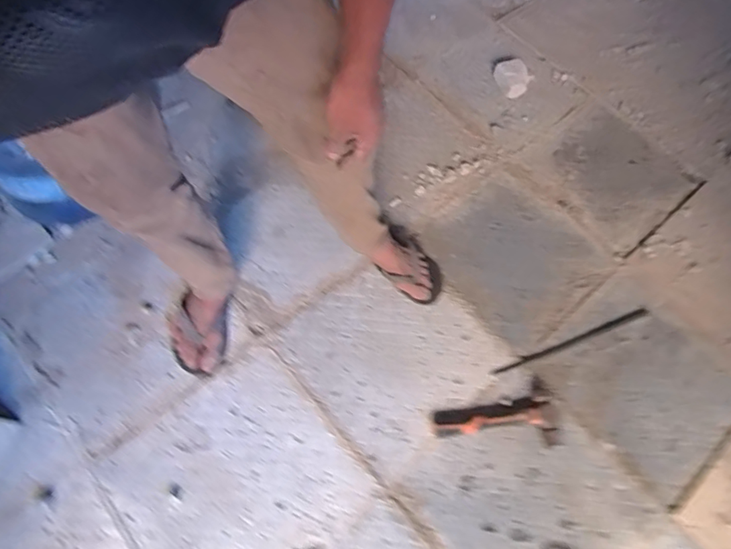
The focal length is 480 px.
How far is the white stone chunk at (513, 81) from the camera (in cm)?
142.6
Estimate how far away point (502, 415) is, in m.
0.982
